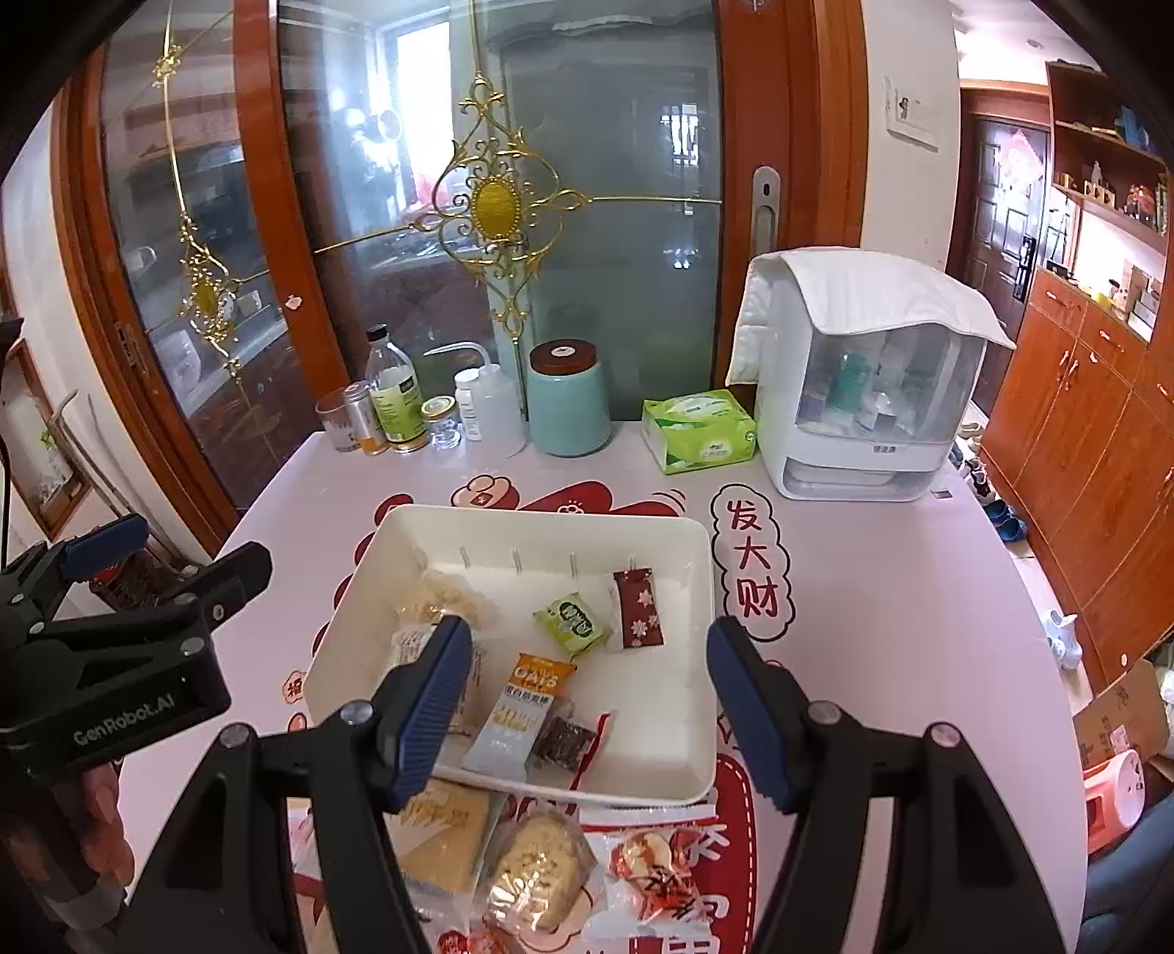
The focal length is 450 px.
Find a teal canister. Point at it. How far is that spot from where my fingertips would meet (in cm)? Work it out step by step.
Where the fingertips would meet: pixel (592, 628), depth ≈ 12.9 cm
Teal canister: pixel (564, 389), depth ≈ 53.8 cm
Forward = object depth − fingertip depth = 53.8 − 12.9 = 40.9 cm
Right of the fingertips ≈ -3.1 cm
Down from the fingertips ≈ -17.9 cm
Straight-line distance = √(forward² + right² + down²) = √(40.9² + (-3.1)² + (-17.9)²) = 44.8 cm
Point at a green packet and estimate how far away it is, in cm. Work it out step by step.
Location: (569, 617)
Opposite edges: (555, 639), (589, 608)
Apparent span = √((589 − 555)² + (639 − 608)²) = 46 px
Actual span ≈ 4.3 cm
Distance from the camera = focal length × actual span / apparent span = 450 × 4.3 / 46 = 42.1 cm
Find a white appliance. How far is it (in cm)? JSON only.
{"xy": [862, 352], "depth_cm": 38.8}
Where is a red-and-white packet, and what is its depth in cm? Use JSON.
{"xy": [646, 859], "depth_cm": 22.6}
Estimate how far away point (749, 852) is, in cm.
25.3
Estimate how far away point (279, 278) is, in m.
0.519
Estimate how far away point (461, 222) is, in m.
0.498
